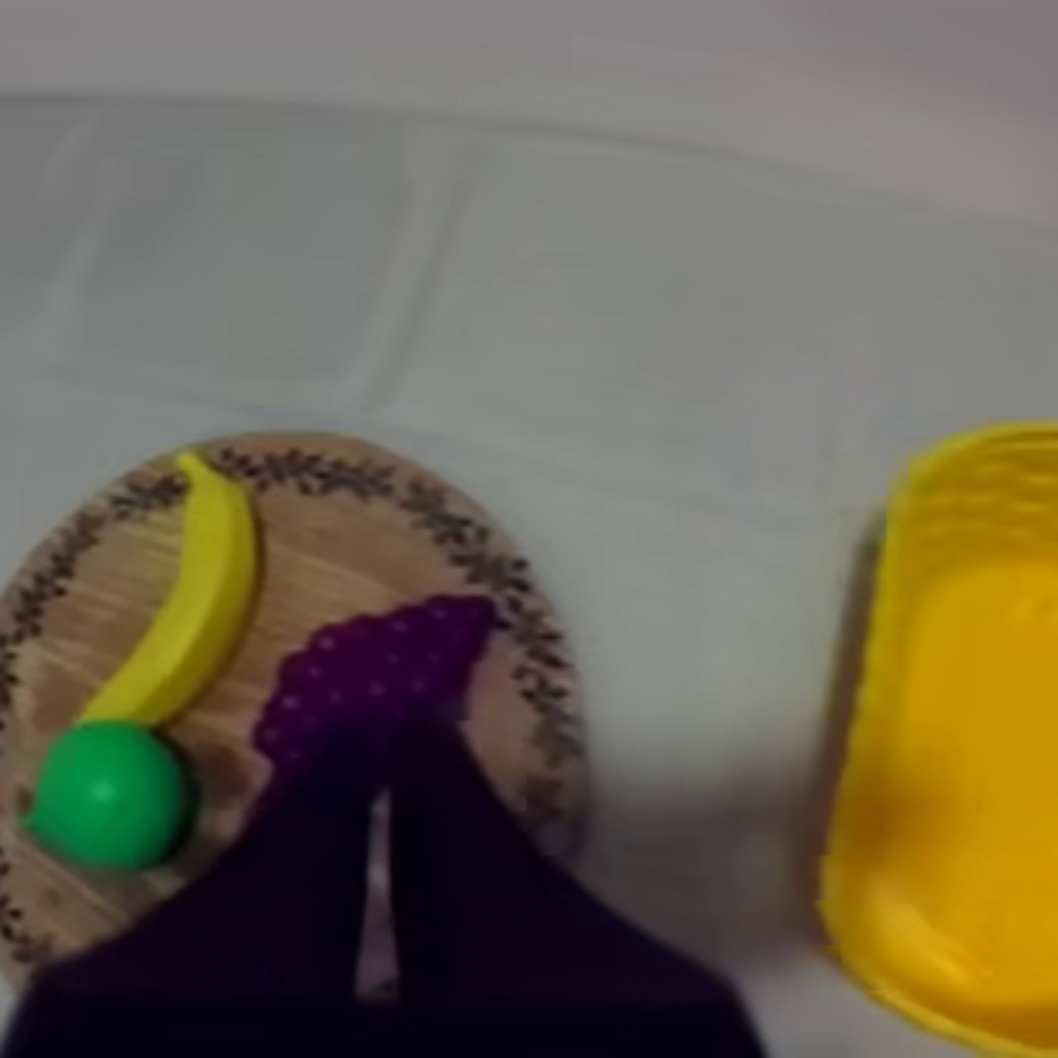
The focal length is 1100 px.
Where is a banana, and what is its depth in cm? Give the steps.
Pixel: (189, 640)
Edge pixels: (142, 724), (233, 481)
Apparent size = √((233 − 142)² + (724 − 481)²) = 259 px
Physical size ≈ 11.8 cm
Depth = focal length × physical size ÷ apparent size = 1100 × 11.8 ÷ 259 = 50.1 cm
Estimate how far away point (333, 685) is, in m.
0.432
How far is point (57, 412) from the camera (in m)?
0.585
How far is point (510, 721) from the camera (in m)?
0.450
